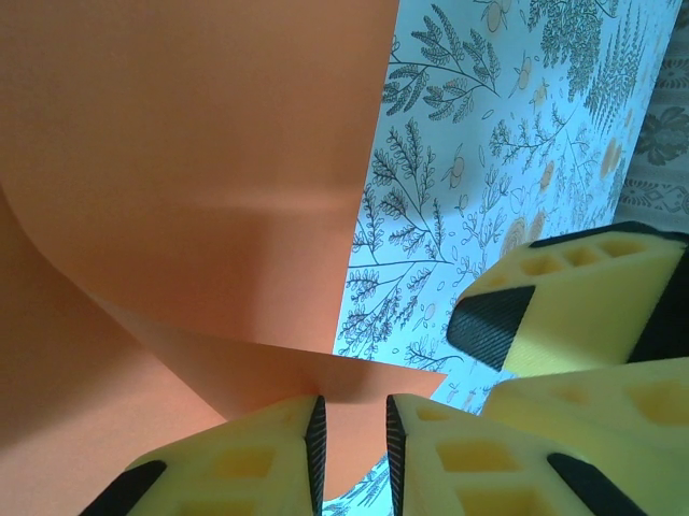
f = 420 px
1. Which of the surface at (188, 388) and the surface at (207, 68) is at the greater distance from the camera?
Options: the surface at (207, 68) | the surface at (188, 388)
the surface at (188, 388)
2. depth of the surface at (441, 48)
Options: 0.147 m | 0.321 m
0.147 m
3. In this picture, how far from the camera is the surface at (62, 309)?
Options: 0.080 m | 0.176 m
0.080 m
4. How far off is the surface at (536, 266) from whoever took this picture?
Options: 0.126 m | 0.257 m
0.126 m
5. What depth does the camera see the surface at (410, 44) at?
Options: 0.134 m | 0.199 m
0.134 m
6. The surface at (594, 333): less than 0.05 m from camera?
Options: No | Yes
No
